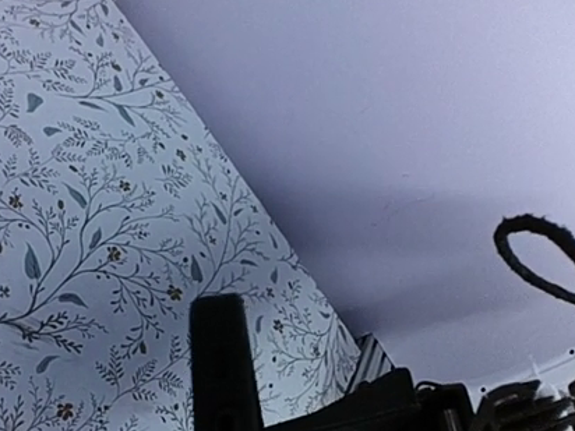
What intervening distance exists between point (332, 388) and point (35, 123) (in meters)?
0.483

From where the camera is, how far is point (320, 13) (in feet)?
2.083

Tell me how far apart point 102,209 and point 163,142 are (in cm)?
16.6

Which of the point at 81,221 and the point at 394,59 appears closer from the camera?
the point at 81,221

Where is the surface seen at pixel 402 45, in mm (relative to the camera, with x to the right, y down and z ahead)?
(160, -233, 614)

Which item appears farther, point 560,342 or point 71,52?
point 560,342

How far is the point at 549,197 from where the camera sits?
60.6 cm

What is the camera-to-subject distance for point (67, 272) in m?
0.370

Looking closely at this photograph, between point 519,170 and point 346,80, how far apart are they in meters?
0.273

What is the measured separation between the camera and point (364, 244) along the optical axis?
2.354 feet

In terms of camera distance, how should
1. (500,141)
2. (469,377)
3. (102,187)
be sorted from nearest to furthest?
(102,187), (500,141), (469,377)

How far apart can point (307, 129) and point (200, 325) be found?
24.37 inches

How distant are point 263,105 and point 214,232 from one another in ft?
0.768

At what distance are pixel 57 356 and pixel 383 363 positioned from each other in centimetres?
56.1

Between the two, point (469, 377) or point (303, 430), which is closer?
point (303, 430)

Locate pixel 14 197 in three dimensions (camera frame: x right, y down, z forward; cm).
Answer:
(-23.3, -1.9, 36.1)

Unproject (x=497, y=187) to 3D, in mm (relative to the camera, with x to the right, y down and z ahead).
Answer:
(296, -43, 629)

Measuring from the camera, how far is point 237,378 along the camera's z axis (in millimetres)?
85

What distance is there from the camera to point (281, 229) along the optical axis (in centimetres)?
75.4

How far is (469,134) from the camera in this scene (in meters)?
0.621

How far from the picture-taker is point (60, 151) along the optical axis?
0.432m

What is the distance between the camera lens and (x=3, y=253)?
327mm

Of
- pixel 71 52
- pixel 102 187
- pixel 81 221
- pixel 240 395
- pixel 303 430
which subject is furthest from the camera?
pixel 71 52
